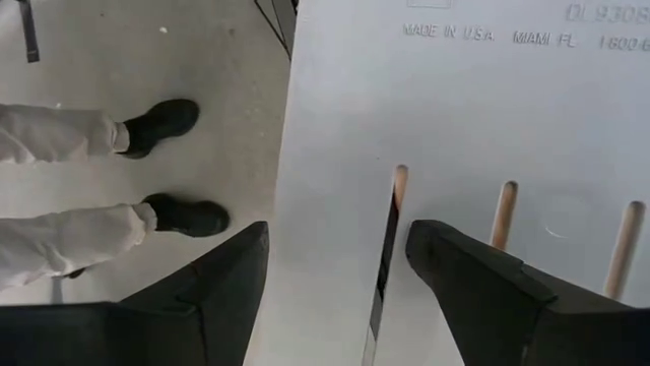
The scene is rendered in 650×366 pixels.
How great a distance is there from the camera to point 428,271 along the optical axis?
4.04 inches

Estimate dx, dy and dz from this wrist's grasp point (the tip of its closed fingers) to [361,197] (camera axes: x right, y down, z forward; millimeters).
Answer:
(3, -14, 7)

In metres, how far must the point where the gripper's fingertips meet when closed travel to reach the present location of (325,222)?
0.015

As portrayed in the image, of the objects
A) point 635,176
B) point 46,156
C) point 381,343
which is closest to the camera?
point 635,176

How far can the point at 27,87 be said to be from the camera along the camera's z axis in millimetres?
1185

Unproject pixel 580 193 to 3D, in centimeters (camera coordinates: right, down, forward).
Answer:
(7.8, 0.3, 9.9)

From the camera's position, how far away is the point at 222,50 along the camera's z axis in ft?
3.252

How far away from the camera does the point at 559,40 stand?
9.4cm

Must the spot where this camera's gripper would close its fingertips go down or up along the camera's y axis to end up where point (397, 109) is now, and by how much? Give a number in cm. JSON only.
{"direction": "up", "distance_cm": 4.3}

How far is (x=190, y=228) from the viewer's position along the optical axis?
1.020 meters

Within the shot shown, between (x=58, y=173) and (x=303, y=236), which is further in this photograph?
(x=58, y=173)

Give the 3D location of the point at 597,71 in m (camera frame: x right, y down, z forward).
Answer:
(0.078, -0.032, 0.093)

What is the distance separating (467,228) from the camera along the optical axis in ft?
0.355

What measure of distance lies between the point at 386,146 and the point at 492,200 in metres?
0.038

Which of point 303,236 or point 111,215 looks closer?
point 303,236

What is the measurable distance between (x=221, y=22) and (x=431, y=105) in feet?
3.429

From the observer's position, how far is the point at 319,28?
0.109 meters

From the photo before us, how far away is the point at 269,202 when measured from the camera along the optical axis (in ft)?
3.326

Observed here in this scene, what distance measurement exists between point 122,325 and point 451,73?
10.4 cm

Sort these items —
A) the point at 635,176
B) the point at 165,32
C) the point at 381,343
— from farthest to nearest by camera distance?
the point at 165,32
the point at 381,343
the point at 635,176

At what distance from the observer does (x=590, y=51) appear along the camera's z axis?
93mm

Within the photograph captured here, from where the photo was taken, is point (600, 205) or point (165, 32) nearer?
point (600, 205)

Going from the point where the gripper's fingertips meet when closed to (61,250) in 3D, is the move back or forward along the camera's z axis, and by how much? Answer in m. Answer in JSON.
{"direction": "forward", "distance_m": 0.605}

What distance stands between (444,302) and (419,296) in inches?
0.92

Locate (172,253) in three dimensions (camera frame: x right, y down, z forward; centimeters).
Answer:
(-51.7, 23.6, 112.0)

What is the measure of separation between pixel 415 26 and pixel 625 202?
8.2cm

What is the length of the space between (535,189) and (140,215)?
1.023 meters
